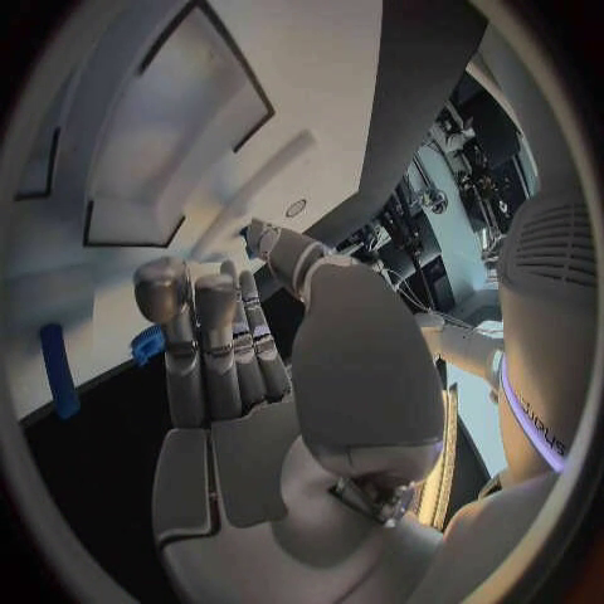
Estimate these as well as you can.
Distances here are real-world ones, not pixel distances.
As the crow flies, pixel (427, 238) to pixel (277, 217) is 1.526 metres.
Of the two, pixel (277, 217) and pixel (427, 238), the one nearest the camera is pixel (277, 217).
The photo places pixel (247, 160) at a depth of 0.076 metres.
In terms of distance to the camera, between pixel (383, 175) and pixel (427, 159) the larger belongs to pixel (427, 159).
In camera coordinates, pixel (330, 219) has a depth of 0.283 metres.
